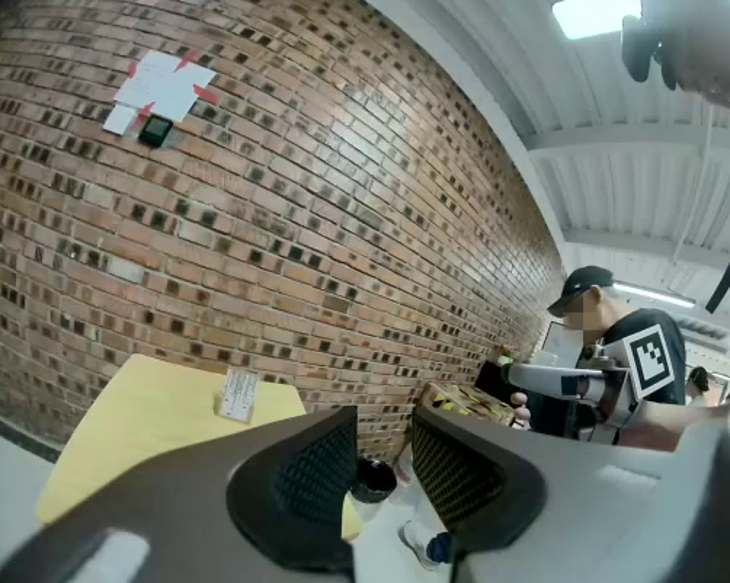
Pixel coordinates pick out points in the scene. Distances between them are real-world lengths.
Question: The point at (247, 308) to the point at (316, 262), how far? Reply in plain English.
Answer: The distance of the point at (247, 308) from the point at (316, 262) is about 29.0 cm.

Question: From this vantage point, how far off is the point at (247, 308)? Reply in plain English.
Answer: The range from the camera to the point at (247, 308) is 71.3 cm.

Question: What's the straight distance from the point at (524, 281) over to the point at (524, 150)? Reply in plain English.
Answer: The vector from the point at (524, 281) to the point at (524, 150) has a length of 109.3 cm.

Question: Is the camera more than 92 cm away from the point at (524, 150)?
Answer: Yes

Question: I'm wondering how far the point at (400, 383) is from the point at (425, 464). Reply in plain English.
Answer: The vector from the point at (425, 464) to the point at (400, 383) has a length of 114.0 cm.

Question: I'm trying to tell which is farther from the camera, the point at (245, 339) or the point at (400, 383). Reply in plain English.
Answer: In terms of distance to the camera, between the point at (245, 339) and the point at (400, 383) the larger belongs to the point at (400, 383).

Question: What depth would a depth sensor at the camera report for the point at (425, 464)? Reply in plain English.
Answer: The camera is separated from the point at (425, 464) by 8.0 cm.

